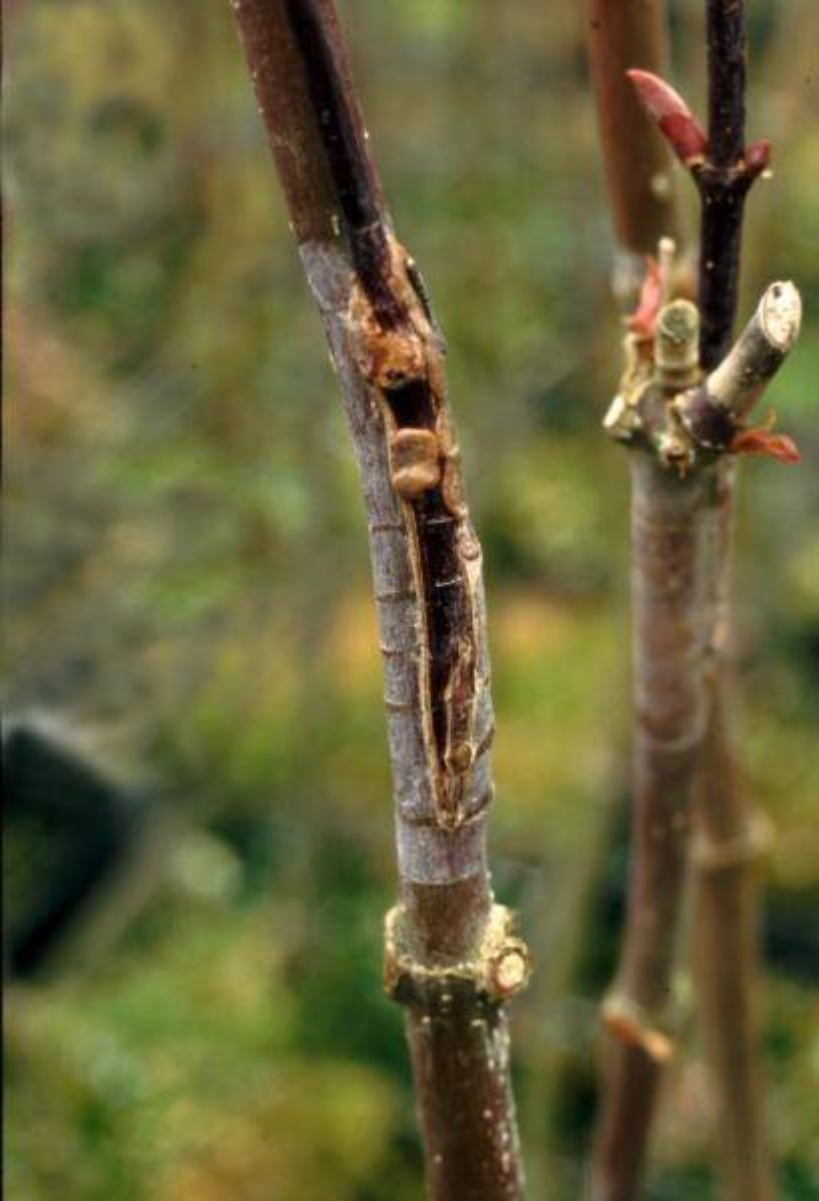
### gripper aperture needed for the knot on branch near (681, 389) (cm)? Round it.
3 centimeters

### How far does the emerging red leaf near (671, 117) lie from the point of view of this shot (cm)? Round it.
27 centimeters

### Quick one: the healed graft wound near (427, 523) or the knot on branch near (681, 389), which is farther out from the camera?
the knot on branch

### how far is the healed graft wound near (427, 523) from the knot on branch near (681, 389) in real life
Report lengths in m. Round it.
0.06 meters

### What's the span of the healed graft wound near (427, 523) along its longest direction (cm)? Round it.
6 centimeters

